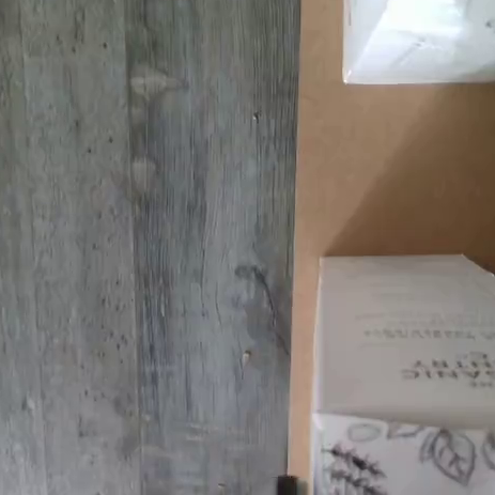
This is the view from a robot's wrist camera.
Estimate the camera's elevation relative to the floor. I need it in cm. It's 35.9cm up.
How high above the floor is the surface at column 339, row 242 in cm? Its height is 7.1cm.
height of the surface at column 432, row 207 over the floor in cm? It's 7.4cm up.
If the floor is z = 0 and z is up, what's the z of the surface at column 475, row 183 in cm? Its height is 7.5cm.
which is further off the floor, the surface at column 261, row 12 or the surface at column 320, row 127 The surface at column 320, row 127 is higher.
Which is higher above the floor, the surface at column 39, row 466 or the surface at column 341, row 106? The surface at column 341, row 106 is higher.
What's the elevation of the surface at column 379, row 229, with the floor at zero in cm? It's 7.2cm up.
